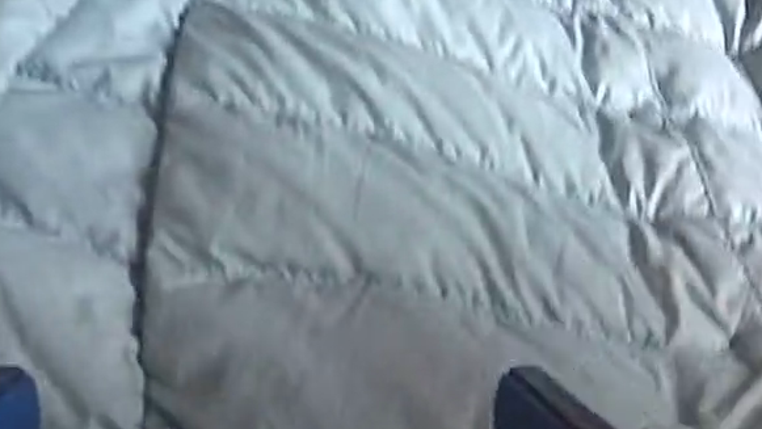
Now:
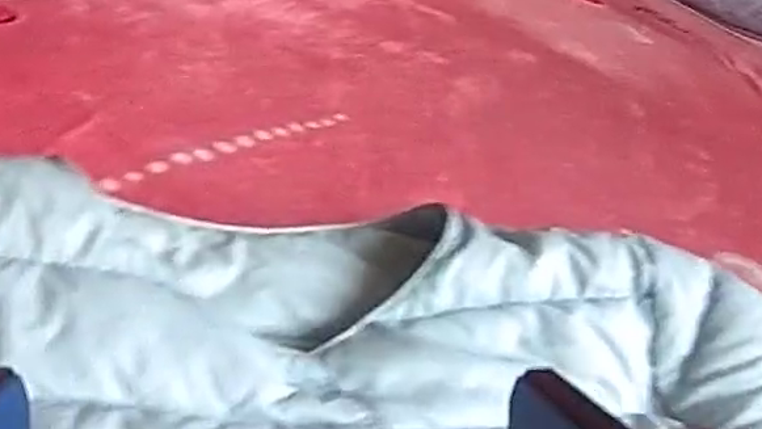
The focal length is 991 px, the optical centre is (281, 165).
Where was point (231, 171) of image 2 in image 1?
out of view
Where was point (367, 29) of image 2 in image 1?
out of view
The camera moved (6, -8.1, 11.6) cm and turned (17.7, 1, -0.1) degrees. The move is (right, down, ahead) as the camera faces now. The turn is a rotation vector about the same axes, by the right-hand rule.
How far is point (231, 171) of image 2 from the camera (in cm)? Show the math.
Same point in image 1: out of view, so can't triangulate
Depth ≈ 45.8 cm
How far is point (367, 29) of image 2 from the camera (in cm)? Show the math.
Same point in image 1: out of view, so can't triangulate
Depth ≈ 71.3 cm
